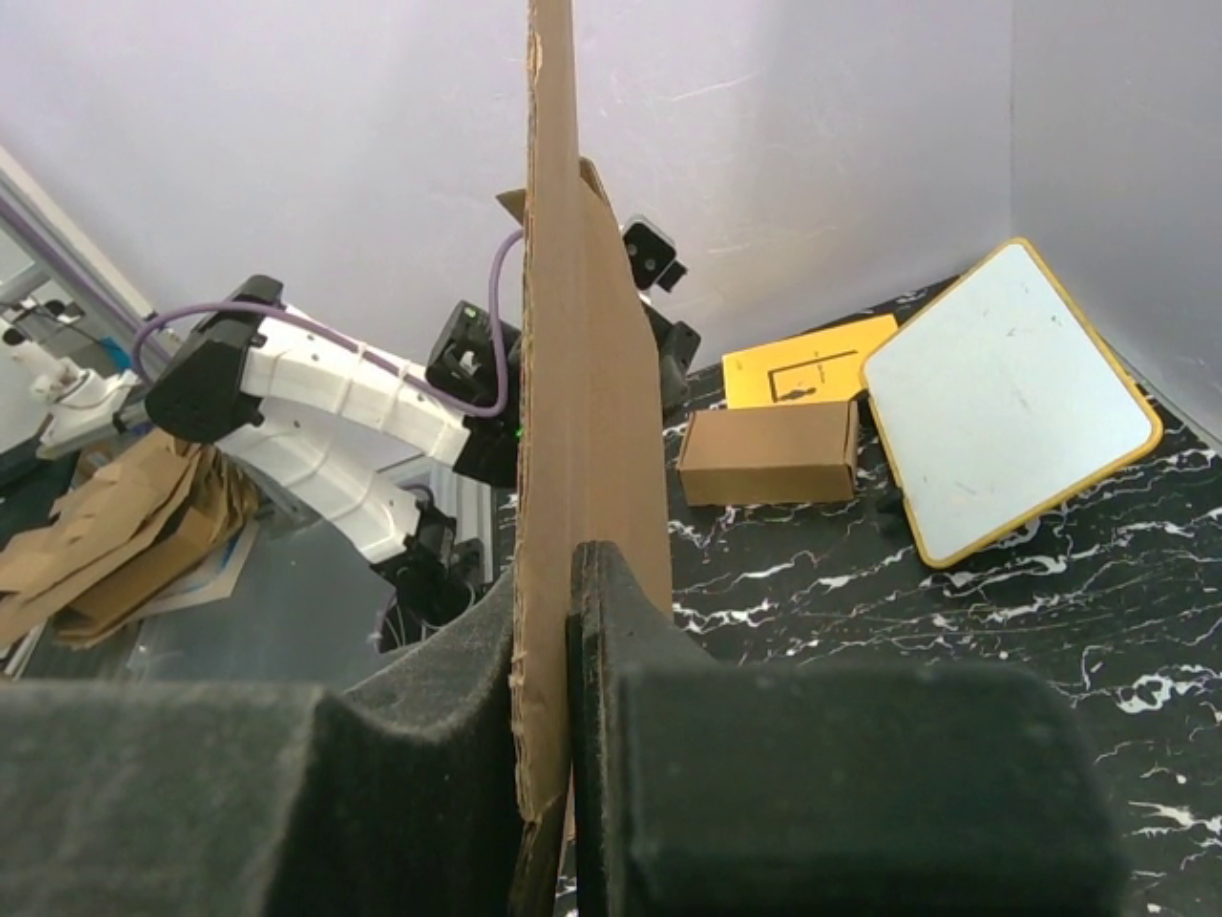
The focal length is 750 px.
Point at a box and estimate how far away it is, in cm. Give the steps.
Position in the image: (791, 453)
Opposite edges: (680, 456), (855, 451)
Span in pixels = √((855 - 680)² + (456 - 451)²) = 175 px
True span ≈ 18.3 cm
Distance = focal length × true span / span in pixels = 750 × 18.3 / 175 = 78.4 cm
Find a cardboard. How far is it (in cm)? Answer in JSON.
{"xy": [812, 367], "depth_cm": 90.7}
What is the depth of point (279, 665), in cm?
89.5
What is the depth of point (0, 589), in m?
1.035
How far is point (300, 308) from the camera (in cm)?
90.7
